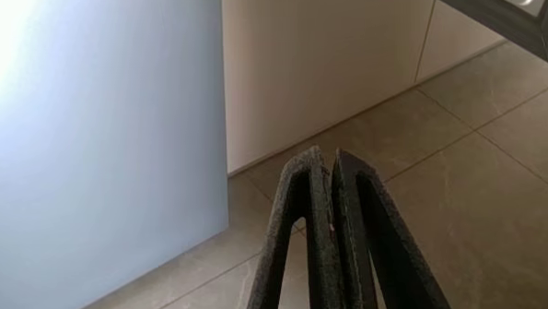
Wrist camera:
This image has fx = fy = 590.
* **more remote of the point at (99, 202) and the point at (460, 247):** The point at (460, 247)
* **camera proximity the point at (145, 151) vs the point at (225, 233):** The point at (145, 151)
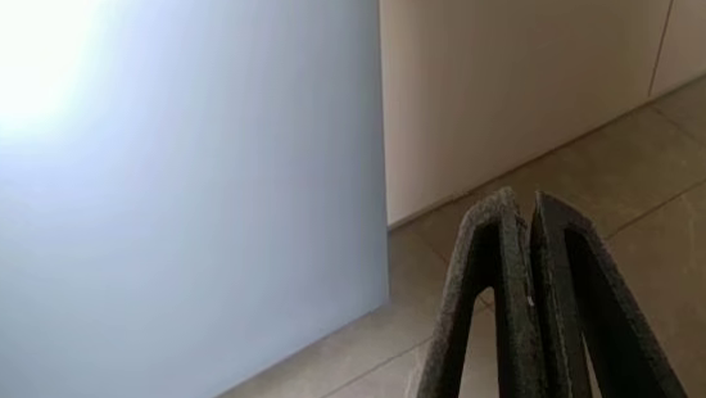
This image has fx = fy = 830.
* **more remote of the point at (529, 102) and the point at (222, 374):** The point at (529, 102)
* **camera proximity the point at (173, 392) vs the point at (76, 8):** The point at (76, 8)
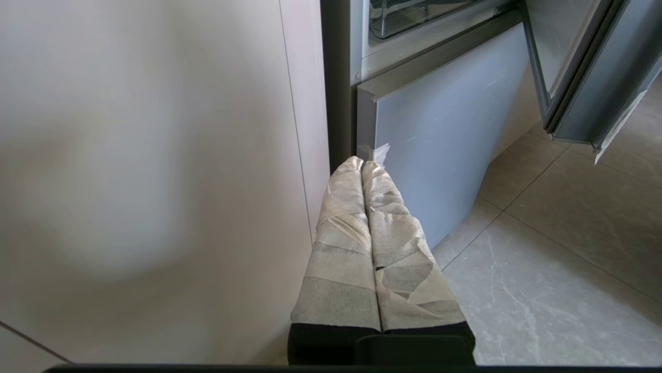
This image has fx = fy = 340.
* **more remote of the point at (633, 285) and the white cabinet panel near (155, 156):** The point at (633, 285)
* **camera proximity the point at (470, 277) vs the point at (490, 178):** The point at (470, 277)
